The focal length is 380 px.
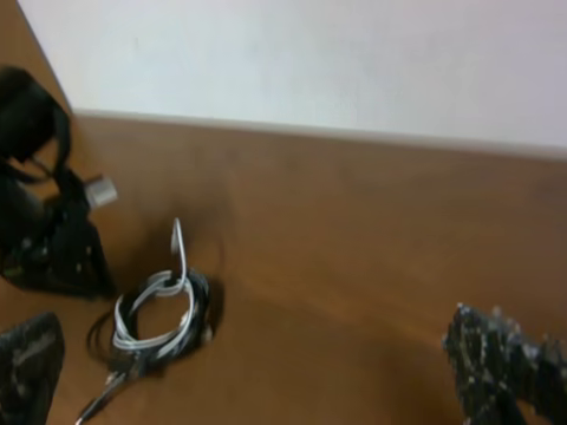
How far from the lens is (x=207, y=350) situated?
1.186 ft

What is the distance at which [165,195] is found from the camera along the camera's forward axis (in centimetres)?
58.2

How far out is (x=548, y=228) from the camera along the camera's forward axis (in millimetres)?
418

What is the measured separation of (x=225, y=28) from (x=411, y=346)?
546 millimetres

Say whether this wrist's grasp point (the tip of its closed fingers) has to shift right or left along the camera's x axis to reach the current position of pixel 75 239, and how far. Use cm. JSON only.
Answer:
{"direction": "left", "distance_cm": 18.1}

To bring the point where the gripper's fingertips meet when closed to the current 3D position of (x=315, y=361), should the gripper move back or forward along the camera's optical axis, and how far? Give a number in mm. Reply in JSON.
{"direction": "forward", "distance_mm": 244}

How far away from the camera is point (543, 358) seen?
0.235 feet

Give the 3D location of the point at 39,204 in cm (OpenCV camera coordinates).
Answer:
(-21.5, -0.7, 31.8)

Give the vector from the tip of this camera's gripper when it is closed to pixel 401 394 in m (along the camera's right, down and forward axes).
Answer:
(0.100, 0.108, 0.213)

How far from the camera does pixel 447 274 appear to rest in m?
0.39

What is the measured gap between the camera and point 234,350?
1.174 ft

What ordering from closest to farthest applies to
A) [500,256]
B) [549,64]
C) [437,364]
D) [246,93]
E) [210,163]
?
1. [437,364]
2. [500,256]
3. [549,64]
4. [210,163]
5. [246,93]

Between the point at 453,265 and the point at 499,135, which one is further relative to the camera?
the point at 499,135

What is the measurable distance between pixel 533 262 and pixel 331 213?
211mm

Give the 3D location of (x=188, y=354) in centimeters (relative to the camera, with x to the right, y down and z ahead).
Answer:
(-9.1, 13.6, 36.0)

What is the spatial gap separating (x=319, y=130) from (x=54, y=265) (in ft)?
1.53

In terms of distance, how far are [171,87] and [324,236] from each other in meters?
0.50

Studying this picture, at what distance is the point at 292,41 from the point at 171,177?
0.28 m

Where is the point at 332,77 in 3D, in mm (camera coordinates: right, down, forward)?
(74, -207, 593)

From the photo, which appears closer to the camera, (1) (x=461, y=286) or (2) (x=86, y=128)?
(1) (x=461, y=286)

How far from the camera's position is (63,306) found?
1.412 feet

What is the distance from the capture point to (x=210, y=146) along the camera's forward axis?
0.68 metres

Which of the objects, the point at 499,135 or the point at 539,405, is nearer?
the point at 539,405

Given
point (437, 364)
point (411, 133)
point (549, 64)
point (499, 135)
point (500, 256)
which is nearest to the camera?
point (437, 364)

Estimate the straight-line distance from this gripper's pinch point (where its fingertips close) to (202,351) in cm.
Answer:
29.2

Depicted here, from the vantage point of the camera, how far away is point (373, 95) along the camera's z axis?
582 millimetres

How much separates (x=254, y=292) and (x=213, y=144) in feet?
1.18
